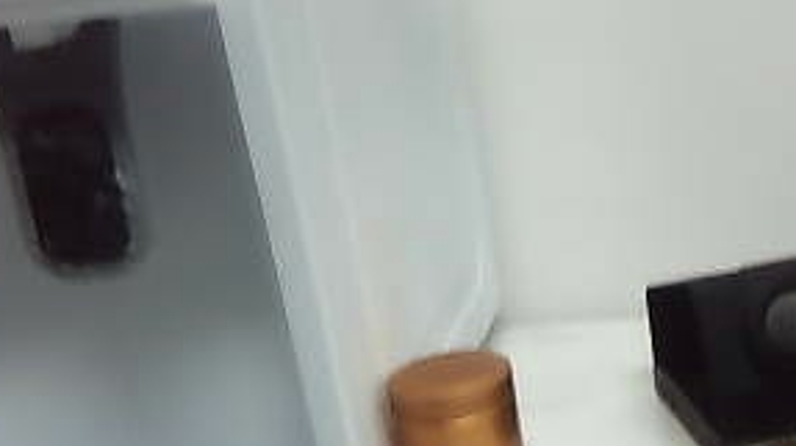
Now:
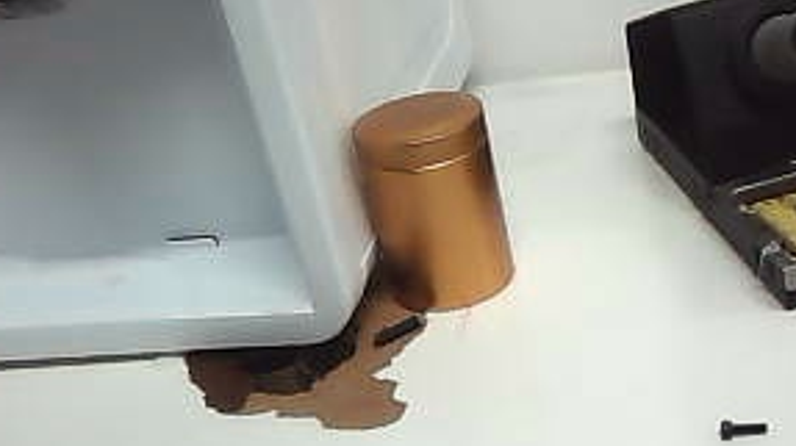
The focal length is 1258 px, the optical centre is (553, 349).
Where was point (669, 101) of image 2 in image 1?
[686, 362]
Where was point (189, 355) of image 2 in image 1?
out of view
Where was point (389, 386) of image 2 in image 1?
out of view
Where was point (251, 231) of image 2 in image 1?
out of view
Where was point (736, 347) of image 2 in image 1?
out of view
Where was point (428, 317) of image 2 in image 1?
out of view
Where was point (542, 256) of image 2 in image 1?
out of view
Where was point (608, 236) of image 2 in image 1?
out of view
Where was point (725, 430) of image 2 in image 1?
out of view
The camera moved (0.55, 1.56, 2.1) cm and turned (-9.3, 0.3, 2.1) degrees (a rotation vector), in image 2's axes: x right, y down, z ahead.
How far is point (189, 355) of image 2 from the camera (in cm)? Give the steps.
Same point in image 1: out of view, so can't triangulate
Depth ≈ 44.3 cm
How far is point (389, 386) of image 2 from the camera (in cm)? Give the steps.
Same point in image 1: out of view, so can't triangulate
Depth ≈ 40.9 cm
